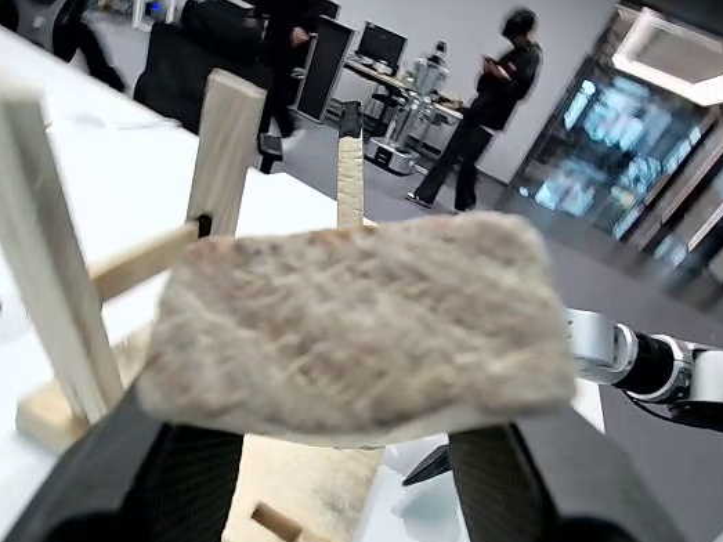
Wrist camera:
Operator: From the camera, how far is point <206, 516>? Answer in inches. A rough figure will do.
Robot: Approximately 3 in.
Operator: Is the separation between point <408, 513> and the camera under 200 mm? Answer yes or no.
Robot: no
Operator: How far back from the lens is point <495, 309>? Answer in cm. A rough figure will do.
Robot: 6 cm, roughly.
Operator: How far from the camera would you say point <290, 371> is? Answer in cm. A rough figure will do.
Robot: 5 cm or so.
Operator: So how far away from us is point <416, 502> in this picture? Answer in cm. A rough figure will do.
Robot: About 33 cm from the camera.
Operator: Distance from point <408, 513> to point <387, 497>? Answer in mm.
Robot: My estimate is 20 mm.
